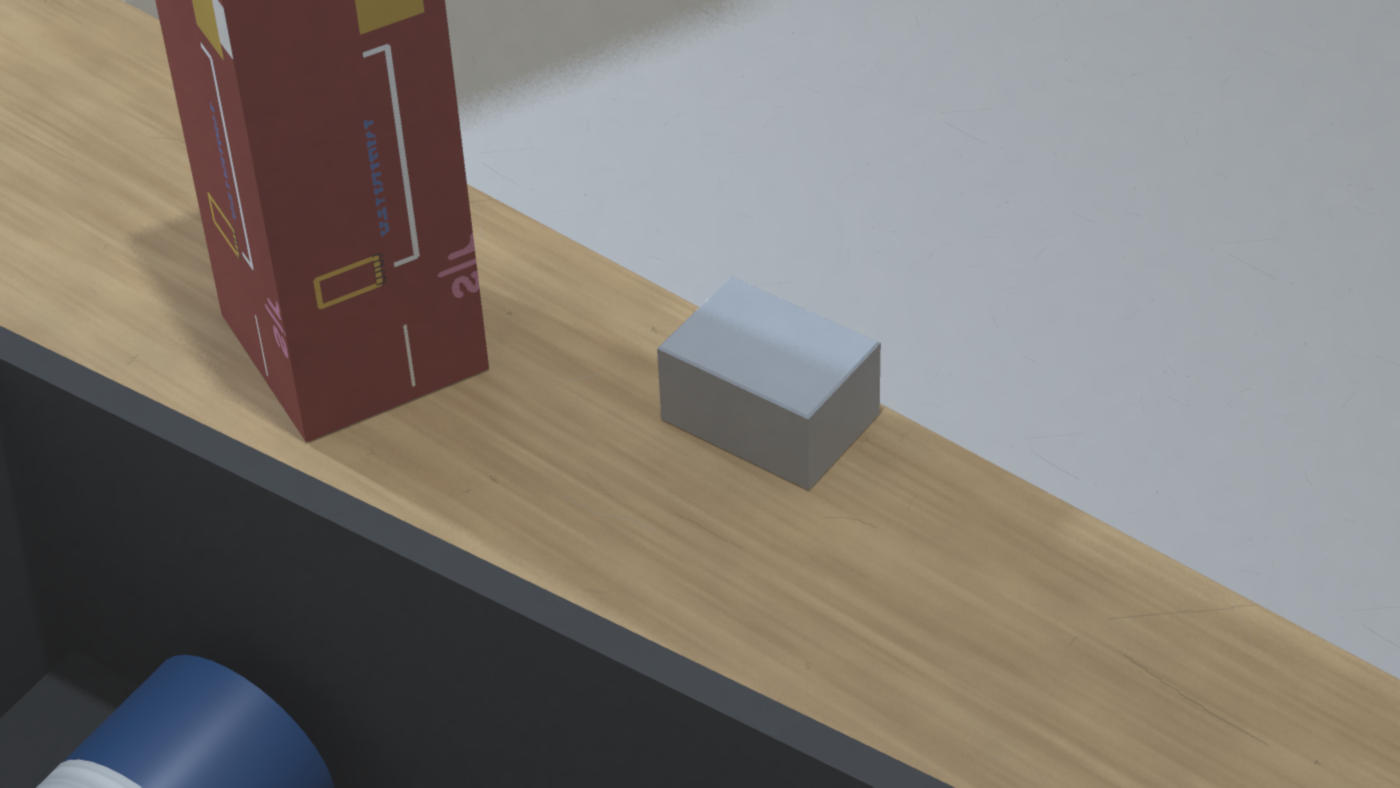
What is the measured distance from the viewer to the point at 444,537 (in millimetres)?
808

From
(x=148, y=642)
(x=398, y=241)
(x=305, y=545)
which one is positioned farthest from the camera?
(x=398, y=241)

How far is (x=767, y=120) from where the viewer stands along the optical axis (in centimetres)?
237.5

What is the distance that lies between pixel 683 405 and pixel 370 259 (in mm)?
105

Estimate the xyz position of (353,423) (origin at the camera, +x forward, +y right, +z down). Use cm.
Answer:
(84.4, -10.7, 0.9)

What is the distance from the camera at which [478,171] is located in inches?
92.04

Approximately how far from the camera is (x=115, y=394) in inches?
26.87

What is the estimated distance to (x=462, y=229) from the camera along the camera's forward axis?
0.82 meters

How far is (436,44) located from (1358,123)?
170.8 cm

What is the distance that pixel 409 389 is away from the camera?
2.774 feet

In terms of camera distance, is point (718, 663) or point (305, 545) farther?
point (718, 663)

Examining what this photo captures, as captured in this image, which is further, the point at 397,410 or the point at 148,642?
the point at 397,410

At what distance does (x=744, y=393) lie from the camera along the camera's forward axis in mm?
806

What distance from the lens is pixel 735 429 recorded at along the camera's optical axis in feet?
2.69

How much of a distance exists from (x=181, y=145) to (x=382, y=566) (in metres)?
0.34

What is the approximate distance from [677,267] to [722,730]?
164.3 centimetres

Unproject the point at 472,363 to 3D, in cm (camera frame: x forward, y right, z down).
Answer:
(85.3, -7.1, -1.0)

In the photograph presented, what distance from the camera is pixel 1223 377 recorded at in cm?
212.7

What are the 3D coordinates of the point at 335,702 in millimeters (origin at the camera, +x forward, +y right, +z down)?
(706, -94, 80)

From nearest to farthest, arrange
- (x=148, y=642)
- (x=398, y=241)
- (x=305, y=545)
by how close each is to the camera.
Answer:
(x=305, y=545), (x=148, y=642), (x=398, y=241)

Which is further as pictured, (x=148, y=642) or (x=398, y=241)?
(x=398, y=241)

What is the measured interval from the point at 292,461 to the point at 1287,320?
4.809 ft

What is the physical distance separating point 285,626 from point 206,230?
19.7cm
